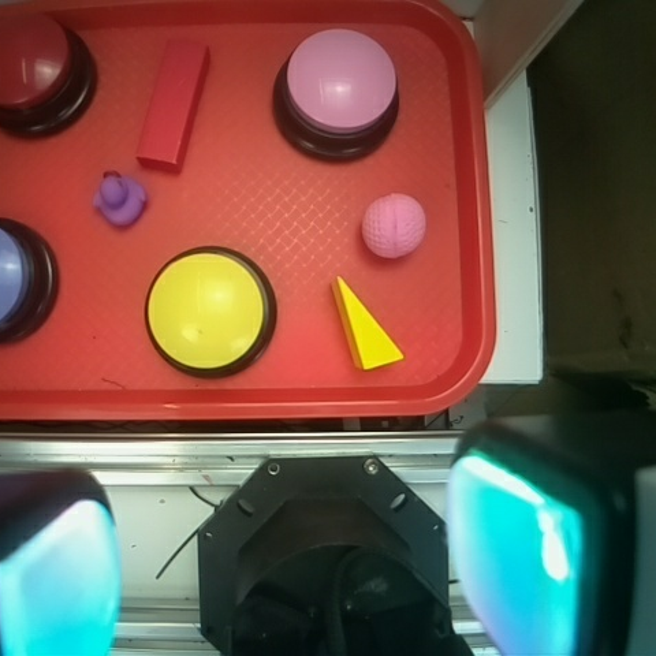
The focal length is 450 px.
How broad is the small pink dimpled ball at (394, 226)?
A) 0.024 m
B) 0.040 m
B
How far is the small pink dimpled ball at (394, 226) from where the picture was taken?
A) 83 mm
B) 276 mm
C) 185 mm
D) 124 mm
B
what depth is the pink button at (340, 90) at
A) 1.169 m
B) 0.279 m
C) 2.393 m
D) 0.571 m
B
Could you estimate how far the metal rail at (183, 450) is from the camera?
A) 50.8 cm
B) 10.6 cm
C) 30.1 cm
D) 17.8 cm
C
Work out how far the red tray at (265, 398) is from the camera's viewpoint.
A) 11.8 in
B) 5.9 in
A
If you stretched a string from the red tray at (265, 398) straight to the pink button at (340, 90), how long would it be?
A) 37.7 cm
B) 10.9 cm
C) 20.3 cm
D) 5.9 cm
C
